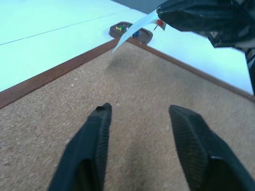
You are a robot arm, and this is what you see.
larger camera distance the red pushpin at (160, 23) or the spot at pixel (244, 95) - the spot at pixel (244, 95)
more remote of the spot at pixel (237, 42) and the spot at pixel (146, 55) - the spot at pixel (146, 55)
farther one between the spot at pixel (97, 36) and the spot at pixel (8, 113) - the spot at pixel (97, 36)
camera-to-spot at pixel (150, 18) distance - 15cm
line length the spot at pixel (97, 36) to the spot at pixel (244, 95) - 30cm
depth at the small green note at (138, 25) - 17cm
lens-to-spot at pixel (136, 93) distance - 20cm
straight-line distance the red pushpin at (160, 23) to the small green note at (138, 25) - 3cm
